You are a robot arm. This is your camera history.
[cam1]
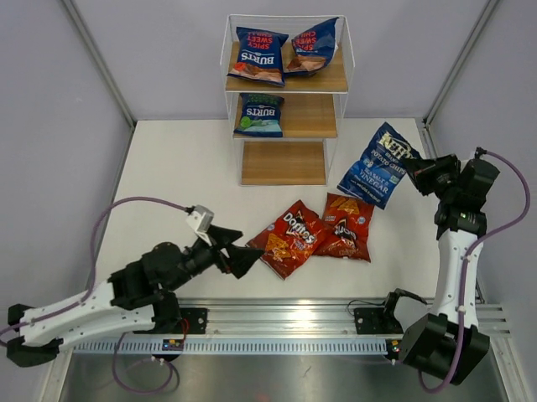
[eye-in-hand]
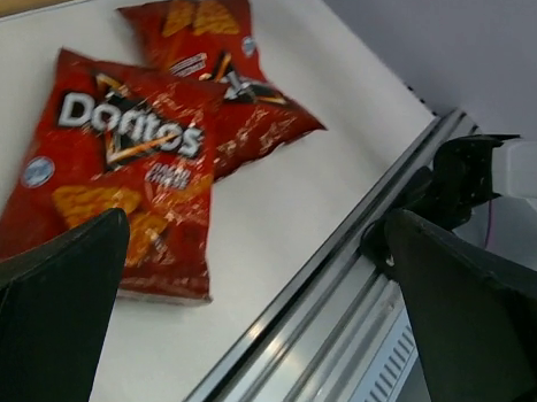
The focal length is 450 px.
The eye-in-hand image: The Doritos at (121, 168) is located 25.1 centimeters from the end effector's fingertips.
